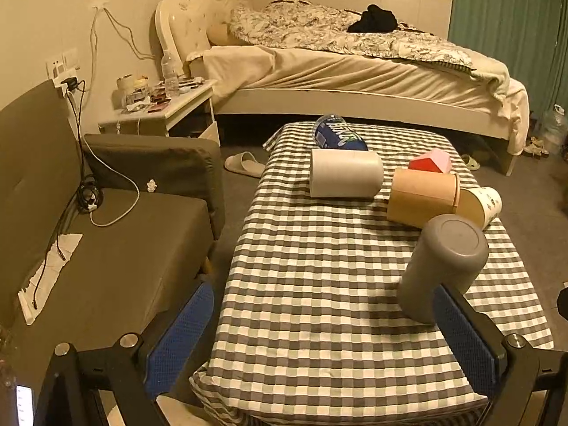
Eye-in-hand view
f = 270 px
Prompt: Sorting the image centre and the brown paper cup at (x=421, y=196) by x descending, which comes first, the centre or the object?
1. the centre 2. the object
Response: 2

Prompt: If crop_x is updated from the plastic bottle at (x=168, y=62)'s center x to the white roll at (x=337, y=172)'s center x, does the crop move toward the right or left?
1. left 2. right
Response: 2

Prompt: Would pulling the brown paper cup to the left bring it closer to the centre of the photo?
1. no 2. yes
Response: 2

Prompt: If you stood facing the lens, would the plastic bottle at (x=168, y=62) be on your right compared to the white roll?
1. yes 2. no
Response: 1

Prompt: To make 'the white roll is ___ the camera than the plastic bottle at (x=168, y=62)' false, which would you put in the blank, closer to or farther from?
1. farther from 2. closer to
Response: 1

